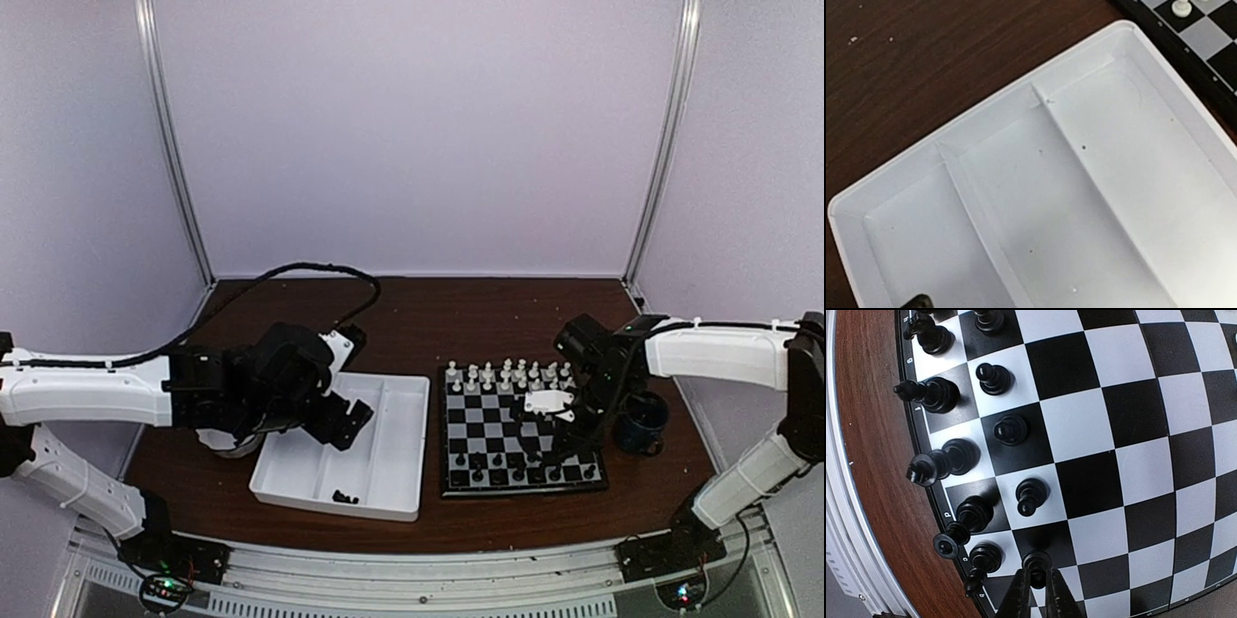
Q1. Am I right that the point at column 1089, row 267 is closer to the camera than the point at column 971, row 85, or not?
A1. yes

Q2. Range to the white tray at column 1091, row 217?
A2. 10.0 in

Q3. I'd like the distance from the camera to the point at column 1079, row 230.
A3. 10.0 in

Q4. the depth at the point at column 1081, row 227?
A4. 10.0 in

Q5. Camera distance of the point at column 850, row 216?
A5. 11.1 in

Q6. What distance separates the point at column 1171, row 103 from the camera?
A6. 10.0 in

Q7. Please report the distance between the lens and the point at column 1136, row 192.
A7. 9.9 in

